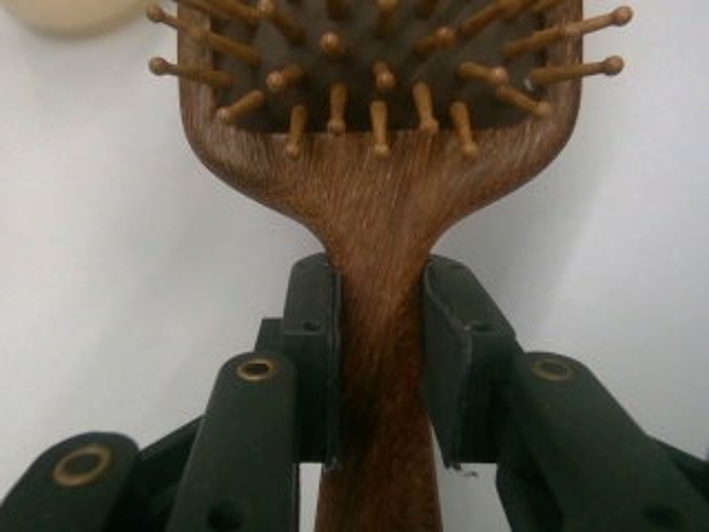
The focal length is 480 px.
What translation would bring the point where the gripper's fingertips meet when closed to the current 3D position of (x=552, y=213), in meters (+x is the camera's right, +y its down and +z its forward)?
(0.063, -0.025, 0.051)

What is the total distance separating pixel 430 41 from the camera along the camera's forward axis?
7.1cm

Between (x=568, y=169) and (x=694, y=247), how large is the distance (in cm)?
4.5

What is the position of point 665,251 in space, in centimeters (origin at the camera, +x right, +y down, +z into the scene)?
(9.7, -0.5, 15.5)

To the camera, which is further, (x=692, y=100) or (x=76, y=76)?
(x=76, y=76)

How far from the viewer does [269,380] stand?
63 millimetres

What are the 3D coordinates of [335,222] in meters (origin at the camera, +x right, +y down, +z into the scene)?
(-0.003, -0.007, 0.079)

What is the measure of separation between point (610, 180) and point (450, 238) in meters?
0.057

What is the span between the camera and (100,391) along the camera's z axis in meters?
0.164

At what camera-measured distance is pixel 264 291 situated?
16.9cm

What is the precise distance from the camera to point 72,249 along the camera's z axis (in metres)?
0.186

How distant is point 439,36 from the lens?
0.071 m

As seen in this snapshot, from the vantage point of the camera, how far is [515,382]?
2.55 inches

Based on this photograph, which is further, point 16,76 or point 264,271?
point 16,76

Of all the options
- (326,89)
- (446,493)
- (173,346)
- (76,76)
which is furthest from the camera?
(76,76)

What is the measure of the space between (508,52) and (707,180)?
125 mm

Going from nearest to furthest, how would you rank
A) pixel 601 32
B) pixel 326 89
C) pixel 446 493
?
1. pixel 326 89
2. pixel 446 493
3. pixel 601 32

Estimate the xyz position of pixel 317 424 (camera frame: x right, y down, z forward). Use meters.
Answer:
(-0.006, 0.023, 0.071)

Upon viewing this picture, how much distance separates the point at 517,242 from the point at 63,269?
6.72 inches

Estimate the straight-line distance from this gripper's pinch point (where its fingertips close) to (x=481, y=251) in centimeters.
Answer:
6.4

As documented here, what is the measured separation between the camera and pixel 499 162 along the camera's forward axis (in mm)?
83

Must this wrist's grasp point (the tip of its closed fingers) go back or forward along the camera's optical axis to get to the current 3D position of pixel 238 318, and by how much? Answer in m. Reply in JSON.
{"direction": "forward", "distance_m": 0.053}

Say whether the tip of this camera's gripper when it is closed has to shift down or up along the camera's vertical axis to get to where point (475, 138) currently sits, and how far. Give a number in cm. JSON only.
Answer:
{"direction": "up", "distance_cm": 2.8}

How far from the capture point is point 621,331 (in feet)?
0.487

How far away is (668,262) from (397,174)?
119mm

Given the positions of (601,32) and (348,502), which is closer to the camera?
(348,502)
